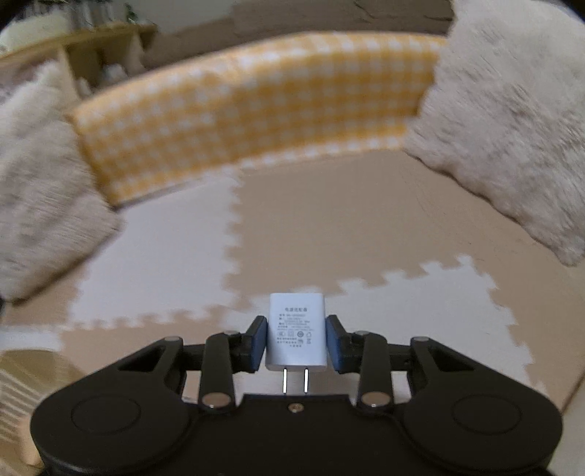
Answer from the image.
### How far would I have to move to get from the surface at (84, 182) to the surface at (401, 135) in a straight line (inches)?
23.1 inches

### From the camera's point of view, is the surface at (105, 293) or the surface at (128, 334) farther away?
the surface at (105, 293)

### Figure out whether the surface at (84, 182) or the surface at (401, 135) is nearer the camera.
the surface at (84, 182)

